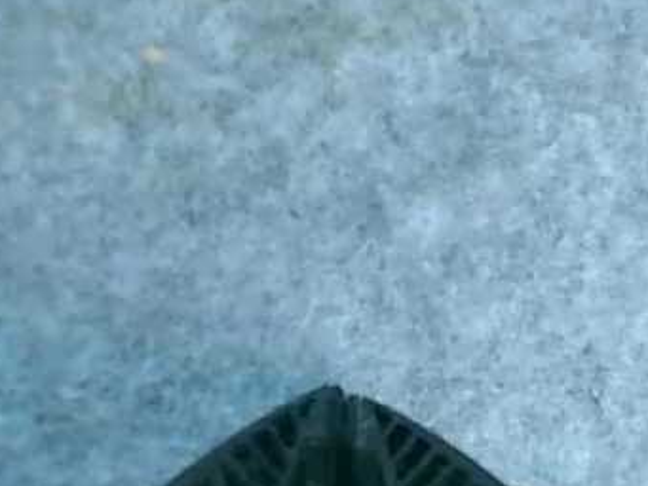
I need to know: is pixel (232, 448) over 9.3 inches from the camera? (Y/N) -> N
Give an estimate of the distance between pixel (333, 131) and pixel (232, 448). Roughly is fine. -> about 5 centimeters
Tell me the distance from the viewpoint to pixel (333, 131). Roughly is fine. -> about 13 centimeters
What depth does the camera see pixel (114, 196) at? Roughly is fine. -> about 13 centimeters
